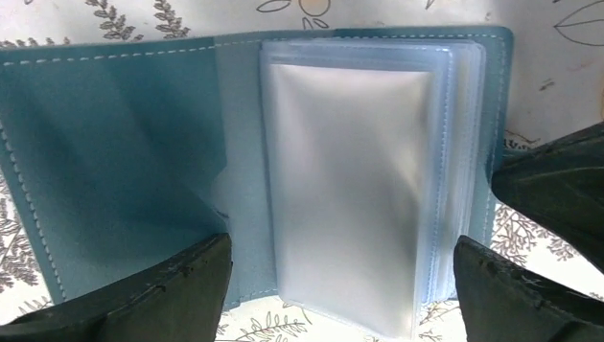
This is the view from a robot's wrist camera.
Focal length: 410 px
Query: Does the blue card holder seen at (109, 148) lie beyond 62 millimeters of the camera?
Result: Yep
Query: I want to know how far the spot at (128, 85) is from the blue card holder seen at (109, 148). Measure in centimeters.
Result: ~2.0 centimeters
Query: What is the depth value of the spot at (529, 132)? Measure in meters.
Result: ~0.140 meters
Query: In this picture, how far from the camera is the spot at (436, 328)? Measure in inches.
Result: ~6.8 inches
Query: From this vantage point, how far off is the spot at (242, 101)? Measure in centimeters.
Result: ~14.2 centimeters
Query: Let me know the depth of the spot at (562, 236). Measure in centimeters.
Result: ~12.1 centimeters
